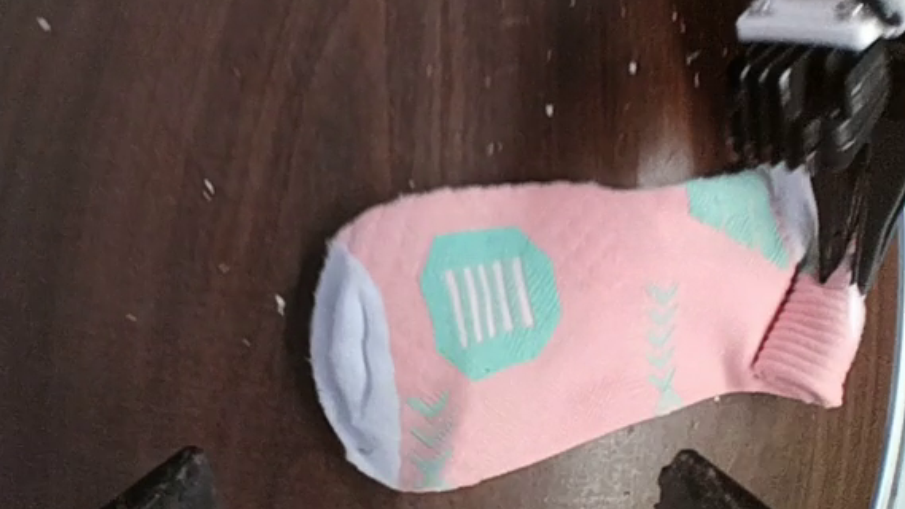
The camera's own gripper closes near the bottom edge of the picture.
Please say whether the ribbed cuff at (810, 345) lies to the right of the robot's hand.
[A] No [B] Yes
[B]
Please say whether the pink sock at (503, 325) lies to the right of the robot's hand.
[A] Yes [B] No
[A]
In gripper-forward terms, how far away is the ribbed cuff at (810, 345) from the tips?
[A] 114 mm [B] 38 mm [C] 195 mm [D] 66 mm
[D]
